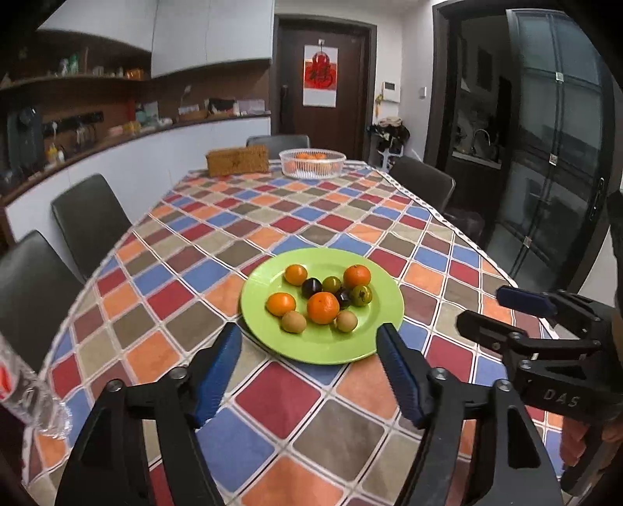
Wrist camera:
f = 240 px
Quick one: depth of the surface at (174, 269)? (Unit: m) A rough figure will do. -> I'd say 0.39 meters.
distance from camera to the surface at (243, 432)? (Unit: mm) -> It's about 183 millimeters away.
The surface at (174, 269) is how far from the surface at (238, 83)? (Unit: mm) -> I'd say 2038 millimeters.
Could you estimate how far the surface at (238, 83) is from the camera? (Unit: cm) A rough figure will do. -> Roughly 160 centimeters from the viewpoint.
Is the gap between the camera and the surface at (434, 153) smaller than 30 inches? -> nope
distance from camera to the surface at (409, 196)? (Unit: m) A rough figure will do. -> The camera is 0.74 meters from the surface at (409, 196).
